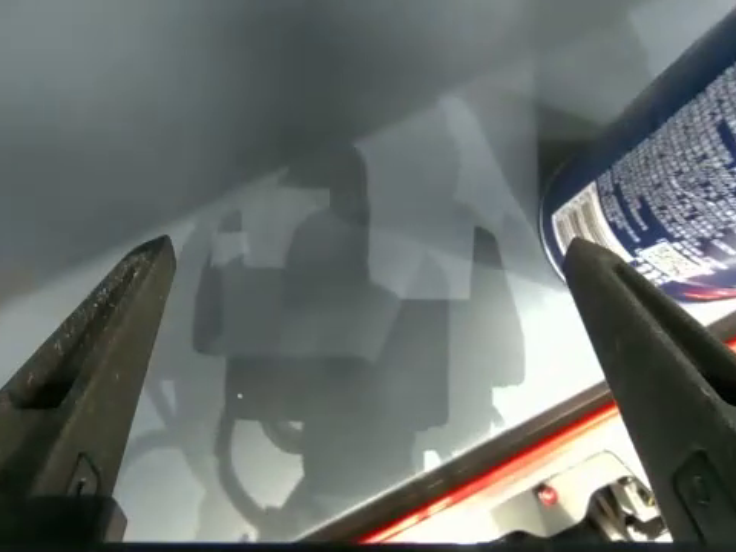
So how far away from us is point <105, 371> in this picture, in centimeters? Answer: Depth: 8.2 centimeters.
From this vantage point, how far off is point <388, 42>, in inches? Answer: 7.3 inches or so.
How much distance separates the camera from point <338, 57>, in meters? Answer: 0.183 meters or so.
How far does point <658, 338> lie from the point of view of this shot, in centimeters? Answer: The camera is 9.1 centimeters from point <658, 338>.
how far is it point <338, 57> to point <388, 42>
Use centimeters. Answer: I'd say 1.9 centimeters.
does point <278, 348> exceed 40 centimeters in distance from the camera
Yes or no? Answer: no
